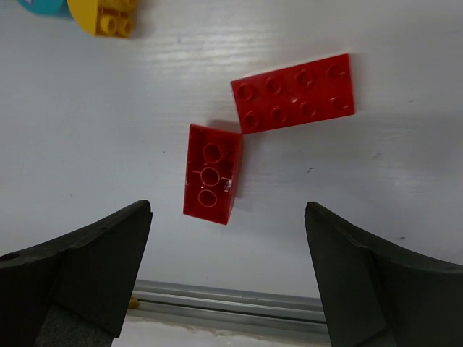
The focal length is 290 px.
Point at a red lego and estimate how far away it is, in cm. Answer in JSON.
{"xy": [309, 92], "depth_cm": 15.0}
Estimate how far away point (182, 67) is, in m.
0.181
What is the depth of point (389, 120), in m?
0.164
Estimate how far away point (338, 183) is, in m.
0.185
